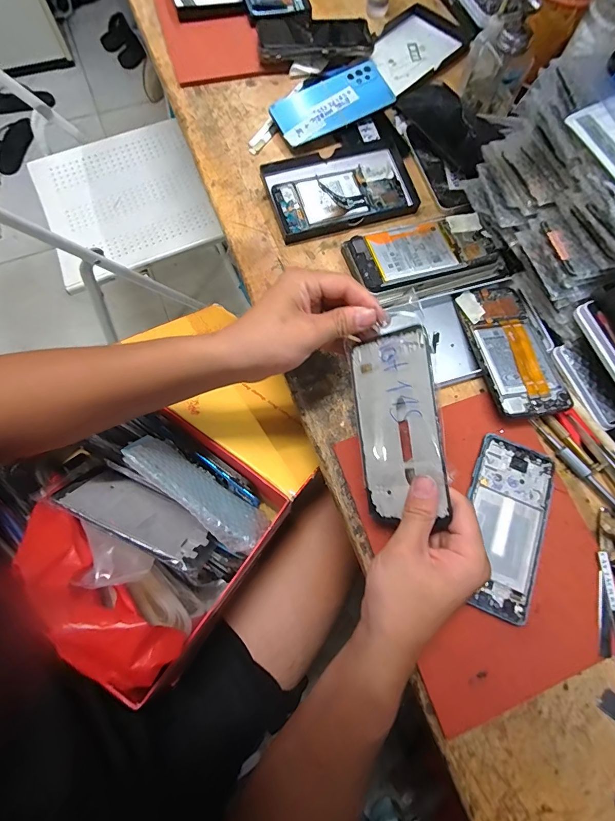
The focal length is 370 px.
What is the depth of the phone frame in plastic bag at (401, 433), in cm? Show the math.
Endpoints: (410, 306), (440, 529)
Physical span ≈ 18.9 cm
Span in the image = √((440 − 410)² + (529 − 306)²) = 225 px
Depth = focal length × physical span ÷ span in the image = 370 × 18.9 ÷ 225 = 31.1 cm
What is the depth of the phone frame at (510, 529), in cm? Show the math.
Endpoints: (520, 445), (486, 612)
Physical span ≈ 16.1 cm
Span in the image = √((520 − 486)² + (612 − 445)²) = 170 px
Depth = focal length × physical span ÷ span in the image = 370 × 16.1 ÷ 170 = 35.0 cm
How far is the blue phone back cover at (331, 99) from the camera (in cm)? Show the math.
Endpoints: (278, 129), (384, 79)
Physical span ≈ 15.6 cm
Span in the image = √((384 − 278)² + (129 − 79)²) = 117 px
Depth = focal length × physical span ÷ span in the image = 370 × 15.6 ÷ 117 = 49.3 cm
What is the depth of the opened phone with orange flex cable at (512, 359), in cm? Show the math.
Endpoints: (487, 286), (541, 416)
Physical span ≈ 15.2 cm
Span in the image = √((541 − 487)² + (416 − 286)²) = 141 px
Depth = focal length × physical span ÷ span in the image = 370 × 15.2 ÷ 141 = 39.9 cm
